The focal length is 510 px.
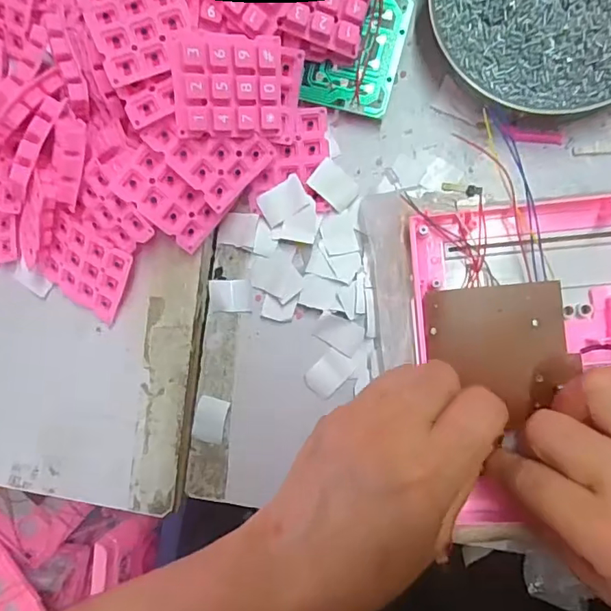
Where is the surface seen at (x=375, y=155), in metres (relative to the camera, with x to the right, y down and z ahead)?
(0.043, -0.093, 0.313)

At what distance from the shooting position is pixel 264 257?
12.47 inches

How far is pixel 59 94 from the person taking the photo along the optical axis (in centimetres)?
28.7

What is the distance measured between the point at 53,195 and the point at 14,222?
0.205ft

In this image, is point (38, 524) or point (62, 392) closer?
point (62, 392)

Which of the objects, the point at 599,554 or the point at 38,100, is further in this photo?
the point at 38,100

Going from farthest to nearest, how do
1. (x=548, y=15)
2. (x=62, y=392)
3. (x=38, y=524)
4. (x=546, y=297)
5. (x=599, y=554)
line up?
(x=38, y=524) → (x=62, y=392) → (x=548, y=15) → (x=546, y=297) → (x=599, y=554)

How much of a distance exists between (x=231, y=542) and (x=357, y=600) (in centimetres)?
6.2

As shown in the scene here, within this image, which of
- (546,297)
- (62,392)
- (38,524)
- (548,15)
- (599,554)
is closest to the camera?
(599,554)

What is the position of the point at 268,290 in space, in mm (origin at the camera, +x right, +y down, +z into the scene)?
(-23, -9, 315)

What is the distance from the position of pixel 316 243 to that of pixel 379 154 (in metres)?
0.068

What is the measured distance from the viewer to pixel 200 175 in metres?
0.283

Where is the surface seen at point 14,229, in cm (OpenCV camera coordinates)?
(-18.6, -4.8, 32.4)

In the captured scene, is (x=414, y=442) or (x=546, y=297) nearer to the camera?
(x=414, y=442)

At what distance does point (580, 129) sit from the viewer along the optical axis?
0.295m

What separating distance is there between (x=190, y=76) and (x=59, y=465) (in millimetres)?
250

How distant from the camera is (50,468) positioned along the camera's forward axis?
32.4cm

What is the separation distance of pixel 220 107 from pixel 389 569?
0.775 ft

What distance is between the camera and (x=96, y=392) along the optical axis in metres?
0.324

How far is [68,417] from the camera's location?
32.9cm

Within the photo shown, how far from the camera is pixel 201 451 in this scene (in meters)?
0.325

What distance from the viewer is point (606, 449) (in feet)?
0.665

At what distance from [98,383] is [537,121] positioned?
0.313m
